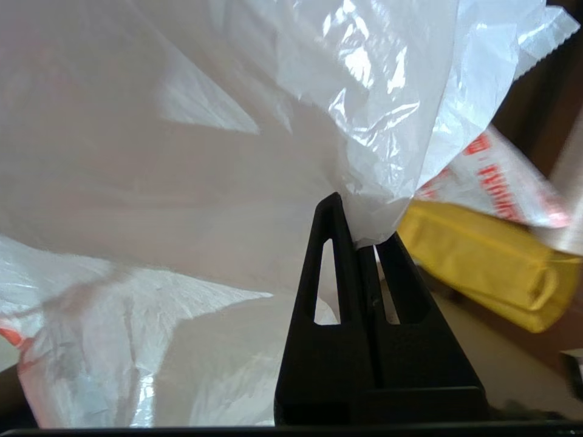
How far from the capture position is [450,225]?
820 mm

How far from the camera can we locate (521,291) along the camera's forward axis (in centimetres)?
69.7

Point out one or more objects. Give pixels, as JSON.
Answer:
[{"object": "new bag", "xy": [196, 152]}]

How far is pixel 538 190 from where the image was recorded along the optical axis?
0.509 meters

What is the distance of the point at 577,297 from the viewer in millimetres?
886

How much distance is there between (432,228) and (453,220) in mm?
54

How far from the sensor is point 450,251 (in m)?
0.825

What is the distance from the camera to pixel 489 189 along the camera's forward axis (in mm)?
542

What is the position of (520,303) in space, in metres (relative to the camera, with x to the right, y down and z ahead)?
(0.429, 0.159, 0.715)

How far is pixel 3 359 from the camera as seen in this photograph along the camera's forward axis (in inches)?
26.80

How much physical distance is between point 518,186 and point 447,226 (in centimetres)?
31.3

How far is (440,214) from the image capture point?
843mm

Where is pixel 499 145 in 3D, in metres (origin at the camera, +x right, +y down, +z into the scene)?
(0.288, -0.101, 0.533)
